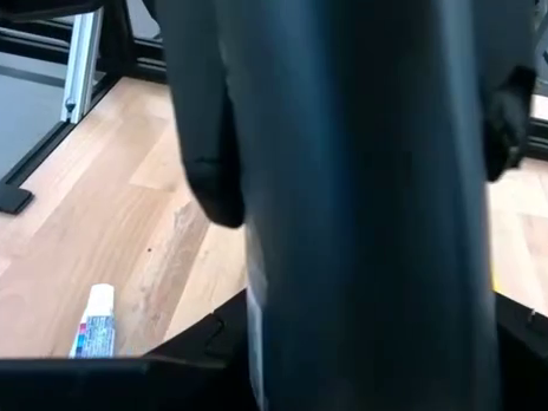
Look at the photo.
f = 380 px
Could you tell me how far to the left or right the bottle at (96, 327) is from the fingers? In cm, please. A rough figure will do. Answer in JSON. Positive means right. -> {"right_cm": -17}
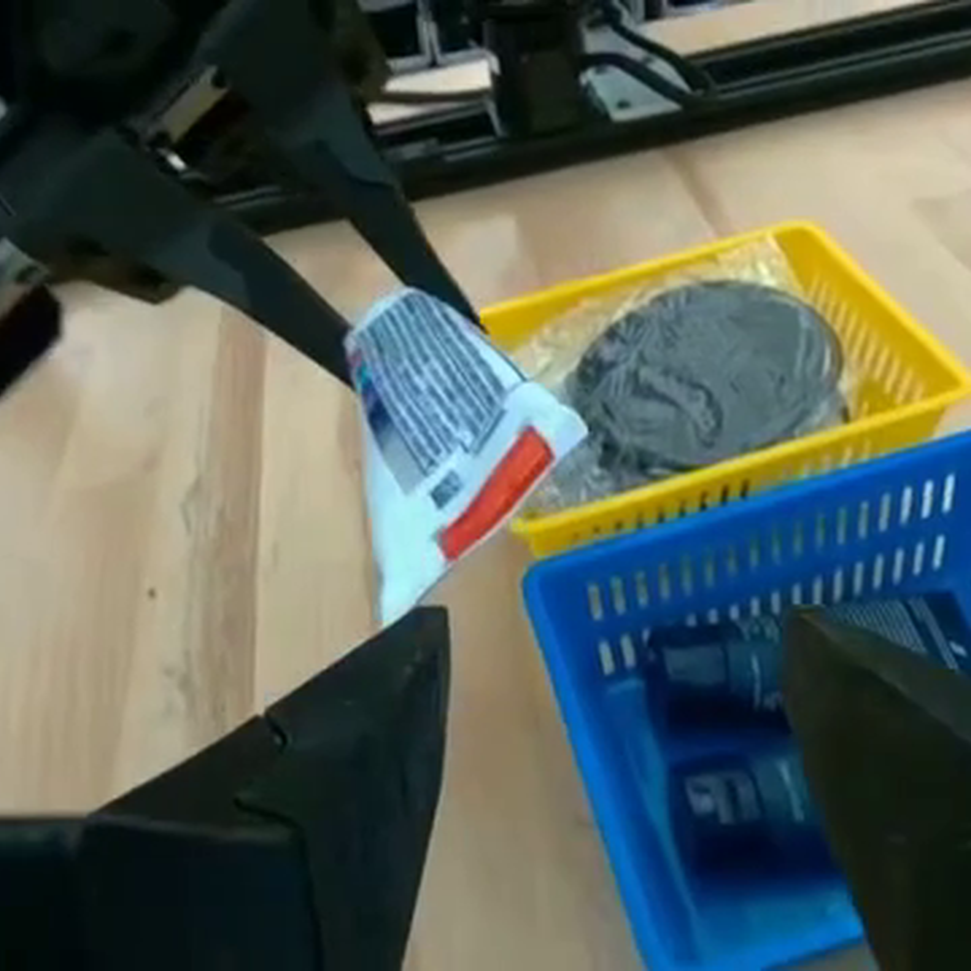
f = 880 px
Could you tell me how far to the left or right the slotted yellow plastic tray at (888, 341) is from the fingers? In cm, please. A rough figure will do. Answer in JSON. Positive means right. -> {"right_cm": 11}
